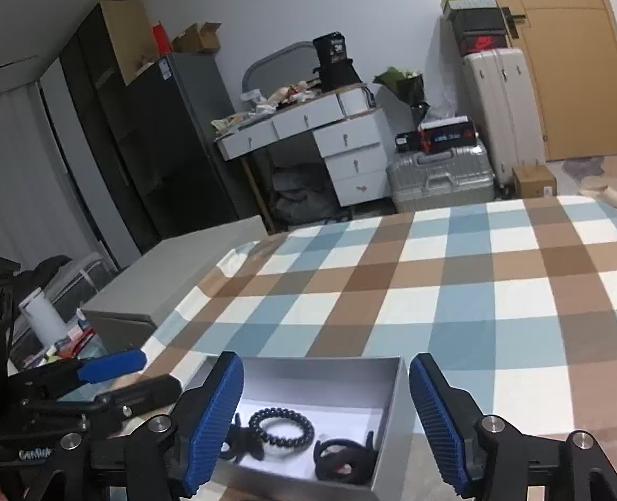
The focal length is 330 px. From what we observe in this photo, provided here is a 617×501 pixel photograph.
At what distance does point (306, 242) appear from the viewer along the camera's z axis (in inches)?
24.16

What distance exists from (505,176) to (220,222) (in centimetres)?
177.3

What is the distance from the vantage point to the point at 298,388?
10.05 inches

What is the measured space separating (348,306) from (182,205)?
2.130 m

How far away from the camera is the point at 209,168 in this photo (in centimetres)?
198.2

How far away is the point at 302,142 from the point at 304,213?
51.9 cm

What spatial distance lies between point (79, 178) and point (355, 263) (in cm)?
321.7

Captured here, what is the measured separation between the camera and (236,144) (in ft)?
6.172

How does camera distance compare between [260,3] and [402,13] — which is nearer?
[402,13]

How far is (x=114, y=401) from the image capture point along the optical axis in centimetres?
13.7

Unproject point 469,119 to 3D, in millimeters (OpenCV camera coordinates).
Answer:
(671, -571, 1189)

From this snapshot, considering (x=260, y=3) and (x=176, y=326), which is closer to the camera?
(x=176, y=326)

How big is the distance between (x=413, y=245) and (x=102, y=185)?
9.734 ft

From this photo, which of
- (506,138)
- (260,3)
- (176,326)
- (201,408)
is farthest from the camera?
(260,3)

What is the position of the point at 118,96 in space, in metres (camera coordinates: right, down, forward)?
(-1.468, -1.200, 2.009)

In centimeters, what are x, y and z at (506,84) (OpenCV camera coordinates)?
(88.6, -78.7, 115.9)

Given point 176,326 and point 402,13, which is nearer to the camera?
point 176,326

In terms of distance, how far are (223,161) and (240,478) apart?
2055 millimetres

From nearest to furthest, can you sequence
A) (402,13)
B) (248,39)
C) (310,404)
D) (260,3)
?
(310,404) → (402,13) → (260,3) → (248,39)

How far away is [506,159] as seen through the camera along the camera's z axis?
132.7cm

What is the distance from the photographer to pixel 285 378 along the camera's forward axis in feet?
0.833

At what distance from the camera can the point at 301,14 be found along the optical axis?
1.735m

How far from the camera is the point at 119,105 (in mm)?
2043
